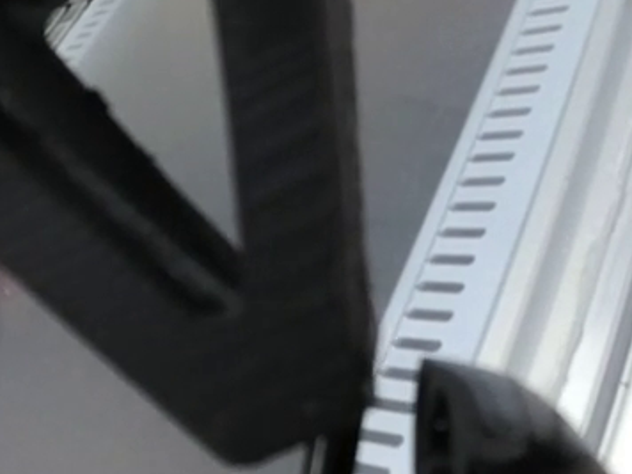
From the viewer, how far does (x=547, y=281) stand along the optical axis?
0.27m

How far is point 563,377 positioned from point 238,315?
18.8 centimetres

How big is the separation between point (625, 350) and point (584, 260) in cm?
3.5

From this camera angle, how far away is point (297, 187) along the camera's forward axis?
0.08 m

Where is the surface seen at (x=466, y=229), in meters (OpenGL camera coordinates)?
(0.050, 0.002, -0.302)

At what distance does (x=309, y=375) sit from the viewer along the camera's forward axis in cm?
8.0

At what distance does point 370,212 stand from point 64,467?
15.5 centimetres

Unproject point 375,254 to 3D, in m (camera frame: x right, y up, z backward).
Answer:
(0.021, -0.006, -0.320)

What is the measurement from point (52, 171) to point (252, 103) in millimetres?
20

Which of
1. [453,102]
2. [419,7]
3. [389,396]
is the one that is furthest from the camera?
[419,7]

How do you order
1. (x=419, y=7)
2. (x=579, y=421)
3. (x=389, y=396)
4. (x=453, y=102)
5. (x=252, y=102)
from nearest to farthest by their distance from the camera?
(x=252, y=102) < (x=579, y=421) < (x=389, y=396) < (x=453, y=102) < (x=419, y=7)

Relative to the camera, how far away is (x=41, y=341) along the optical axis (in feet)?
1.33

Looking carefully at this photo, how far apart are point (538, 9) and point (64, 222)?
31.0cm

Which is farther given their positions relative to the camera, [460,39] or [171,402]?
[460,39]

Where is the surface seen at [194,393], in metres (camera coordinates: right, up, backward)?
(-0.011, -0.014, -0.081)

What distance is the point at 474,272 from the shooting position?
28.9 cm

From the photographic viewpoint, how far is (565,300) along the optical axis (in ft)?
0.86

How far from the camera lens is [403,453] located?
26.0 cm

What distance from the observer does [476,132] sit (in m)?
0.33

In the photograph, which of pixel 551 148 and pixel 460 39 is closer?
pixel 551 148

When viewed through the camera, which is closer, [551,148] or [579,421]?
[579,421]

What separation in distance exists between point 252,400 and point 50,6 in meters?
0.06

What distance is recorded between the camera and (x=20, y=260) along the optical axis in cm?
7.8
